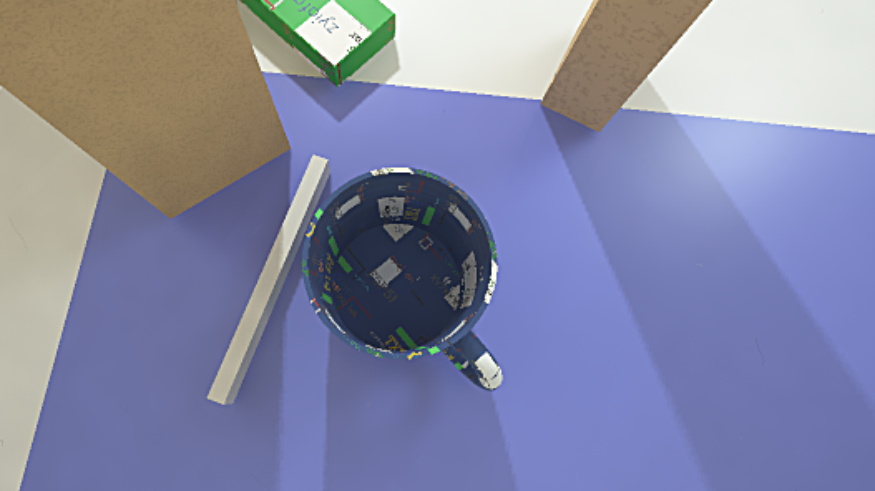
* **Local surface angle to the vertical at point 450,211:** 4 deg
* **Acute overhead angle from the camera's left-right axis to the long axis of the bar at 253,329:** 72 deg
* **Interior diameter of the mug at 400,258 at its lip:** 76 mm
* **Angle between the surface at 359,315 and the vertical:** 90 deg
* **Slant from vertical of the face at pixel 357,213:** 4 deg
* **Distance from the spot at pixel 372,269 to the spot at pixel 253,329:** 66 mm
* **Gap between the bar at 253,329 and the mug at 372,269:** 21 mm
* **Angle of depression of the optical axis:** 76 deg
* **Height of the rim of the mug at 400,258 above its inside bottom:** 66 mm
